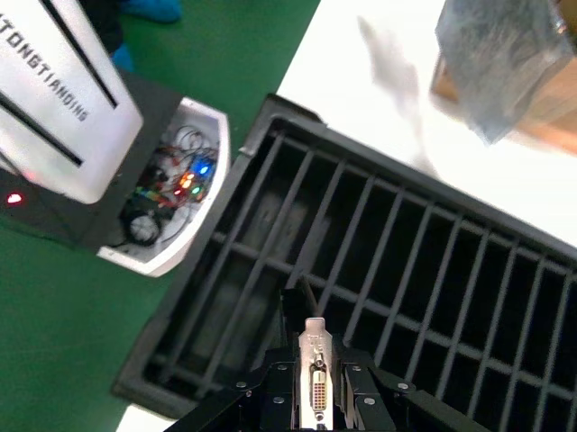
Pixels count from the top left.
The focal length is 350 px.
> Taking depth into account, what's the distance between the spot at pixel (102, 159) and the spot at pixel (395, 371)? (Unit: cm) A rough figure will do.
82 centimeters
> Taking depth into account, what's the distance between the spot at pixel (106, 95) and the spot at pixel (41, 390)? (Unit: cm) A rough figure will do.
98 centimeters
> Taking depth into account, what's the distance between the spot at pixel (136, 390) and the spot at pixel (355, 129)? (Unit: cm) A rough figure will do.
47 centimeters
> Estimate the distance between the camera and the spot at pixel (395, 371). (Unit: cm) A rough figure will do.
40 centimeters
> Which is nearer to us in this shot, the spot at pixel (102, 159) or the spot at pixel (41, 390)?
the spot at pixel (102, 159)
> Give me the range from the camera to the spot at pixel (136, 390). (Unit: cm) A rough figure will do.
32 centimeters
